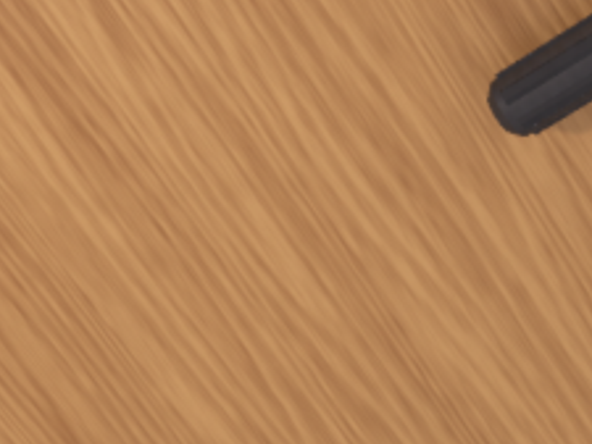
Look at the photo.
depth of pixel (464, 224)
(in inches)
13.4
What's the camera's distance to pixel (224, 390) in inches?
14.9
Which one is farther, camera-wise: pixel (256, 77) or pixel (177, 442)?
pixel (177, 442)
What's the distance to pixel (109, 140) from the camera position in inches?
13.8
How far does the camera sit from pixel (543, 405) in inches?
14.2
What distance is there between pixel (256, 77) and pixel (543, 405) in inches?
4.8
